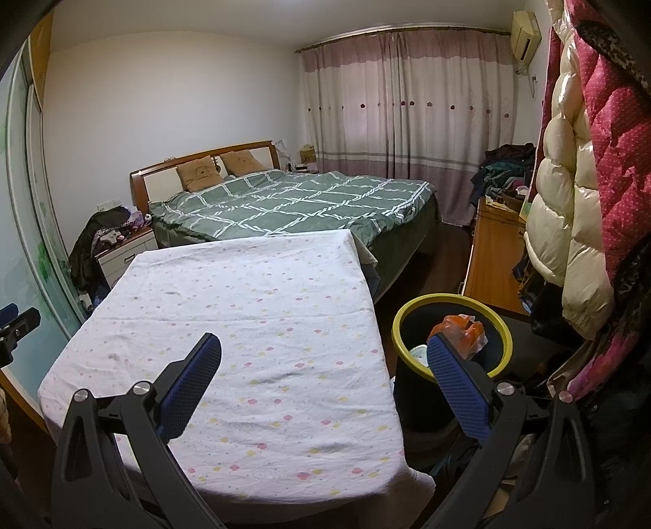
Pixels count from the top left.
Depth of the wooden dresser at (492, 252) from the viewer? Roughly is fine. Answer in a sentence.
=> The wooden dresser at (492, 252) sits about 0.9 metres away.
Is the orange plastic bag at (459, 325) set back farther from the camera than the surface at (512, 135)? (yes/no)
=> no
What's the distance from my viewpoint to the surface at (348, 134)? Roughly is fine. Tell me briefly.
=> 3.1 metres, roughly.
From the camera, how far is the surface at (521, 307)? Roughly is fine. Tell me briefly.
=> Roughly 0.6 metres.
How far is the surface at (455, 230) from me, looking through this camera? Roughly is fine. Answer in a sentence.
=> I'd estimate 2.7 metres.
Say which is more distant from the camera: the surface at (210, 171) or the surface at (521, 230). Answer in a sentence.
=> The surface at (210, 171) is farther.
